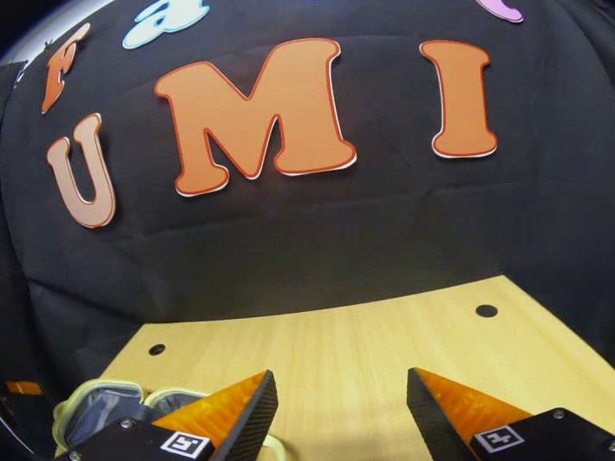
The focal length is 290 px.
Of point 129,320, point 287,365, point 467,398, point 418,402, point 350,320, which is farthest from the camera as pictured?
point 129,320

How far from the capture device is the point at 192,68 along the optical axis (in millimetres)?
408

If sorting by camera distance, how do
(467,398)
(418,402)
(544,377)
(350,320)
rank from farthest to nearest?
(350,320) → (544,377) → (418,402) → (467,398)

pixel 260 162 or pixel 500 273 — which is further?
pixel 500 273

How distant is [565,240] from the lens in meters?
0.545

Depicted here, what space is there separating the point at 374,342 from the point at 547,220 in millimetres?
588

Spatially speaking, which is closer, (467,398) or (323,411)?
(467,398)

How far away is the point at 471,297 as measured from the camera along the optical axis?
22.69 inches

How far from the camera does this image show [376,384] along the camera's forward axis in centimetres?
39.9

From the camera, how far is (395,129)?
0.471 meters

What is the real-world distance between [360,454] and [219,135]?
0.638 meters

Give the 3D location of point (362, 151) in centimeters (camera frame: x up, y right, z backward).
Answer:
(17.0, 9.9, -49.3)

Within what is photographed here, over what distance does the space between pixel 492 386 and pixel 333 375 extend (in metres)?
0.291

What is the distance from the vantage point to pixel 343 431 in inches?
12.25

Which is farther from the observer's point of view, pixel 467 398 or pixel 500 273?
pixel 500 273

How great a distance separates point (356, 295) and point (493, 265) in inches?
14.94

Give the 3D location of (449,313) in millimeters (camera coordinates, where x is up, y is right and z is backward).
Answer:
(-210, 321, -544)

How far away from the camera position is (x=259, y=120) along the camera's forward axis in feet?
1.518

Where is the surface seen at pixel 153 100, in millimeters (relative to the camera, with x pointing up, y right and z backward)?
(300, -310, -433)

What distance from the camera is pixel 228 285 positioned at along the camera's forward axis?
2.070 ft

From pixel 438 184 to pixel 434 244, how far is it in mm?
161

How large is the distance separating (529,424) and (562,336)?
0.555 metres

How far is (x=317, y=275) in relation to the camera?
2.027ft
